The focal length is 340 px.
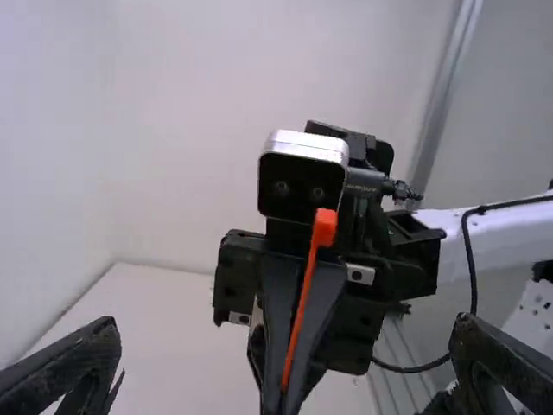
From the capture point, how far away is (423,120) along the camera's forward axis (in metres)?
0.83

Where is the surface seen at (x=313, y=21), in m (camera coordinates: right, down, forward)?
(0.067, -0.433, 0.766)

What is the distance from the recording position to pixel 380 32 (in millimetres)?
770

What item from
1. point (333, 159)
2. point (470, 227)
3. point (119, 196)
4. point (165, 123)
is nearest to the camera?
point (333, 159)

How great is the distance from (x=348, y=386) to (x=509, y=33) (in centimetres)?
84.7

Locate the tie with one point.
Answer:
(303,298)

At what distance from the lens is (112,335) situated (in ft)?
0.30

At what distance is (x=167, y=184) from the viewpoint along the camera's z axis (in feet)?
2.97

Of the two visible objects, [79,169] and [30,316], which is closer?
[30,316]

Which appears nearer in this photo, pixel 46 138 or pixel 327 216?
pixel 327 216

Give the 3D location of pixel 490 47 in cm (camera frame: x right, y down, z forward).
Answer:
(47.1, -37.1, 76.2)

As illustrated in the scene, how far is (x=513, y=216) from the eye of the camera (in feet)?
1.02

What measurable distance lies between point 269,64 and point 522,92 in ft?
1.98

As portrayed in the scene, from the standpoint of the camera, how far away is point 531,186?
0.87 metres

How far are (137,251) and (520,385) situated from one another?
1023 millimetres

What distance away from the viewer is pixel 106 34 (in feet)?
2.56

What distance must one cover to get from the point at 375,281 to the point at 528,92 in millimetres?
856

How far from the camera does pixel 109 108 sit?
840 millimetres
